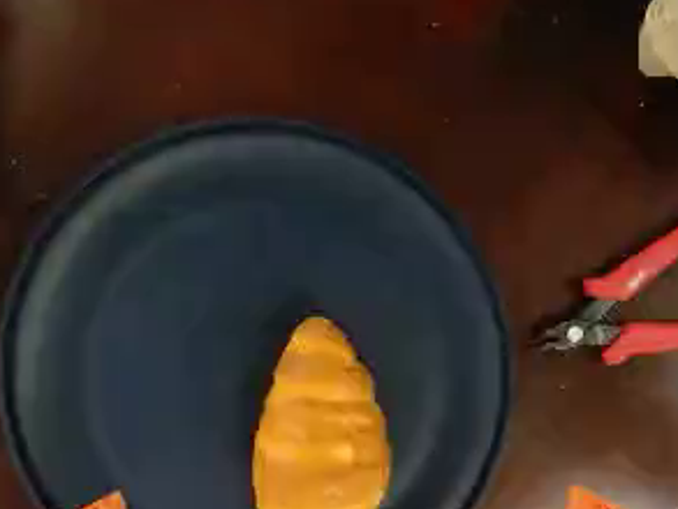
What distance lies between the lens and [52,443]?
0.275m

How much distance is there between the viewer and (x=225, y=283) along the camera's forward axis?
0.974ft

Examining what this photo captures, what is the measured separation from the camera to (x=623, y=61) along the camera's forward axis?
1.055 feet

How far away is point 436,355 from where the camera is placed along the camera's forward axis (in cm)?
29.6

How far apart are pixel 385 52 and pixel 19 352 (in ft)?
0.791

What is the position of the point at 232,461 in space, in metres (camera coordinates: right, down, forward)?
(-0.059, 0.112, 0.286)

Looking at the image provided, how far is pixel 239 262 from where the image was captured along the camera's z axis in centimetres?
29.8

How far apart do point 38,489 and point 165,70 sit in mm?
224

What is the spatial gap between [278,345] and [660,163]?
23.0 centimetres

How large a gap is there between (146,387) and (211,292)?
2.43 inches

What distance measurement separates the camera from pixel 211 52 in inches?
12.27

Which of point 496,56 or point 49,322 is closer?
point 49,322

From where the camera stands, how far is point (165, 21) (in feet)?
1.023

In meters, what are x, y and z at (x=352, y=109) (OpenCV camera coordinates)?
(0.007, -0.071, 0.312)

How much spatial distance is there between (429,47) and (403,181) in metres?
0.074

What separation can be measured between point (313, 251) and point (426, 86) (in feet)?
0.337

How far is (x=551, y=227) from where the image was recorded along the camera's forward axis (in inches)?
12.25

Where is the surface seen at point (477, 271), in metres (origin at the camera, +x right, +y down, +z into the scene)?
(0.071, 0.010, 0.289)

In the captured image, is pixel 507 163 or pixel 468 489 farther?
pixel 507 163

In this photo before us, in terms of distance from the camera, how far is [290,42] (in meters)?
0.314
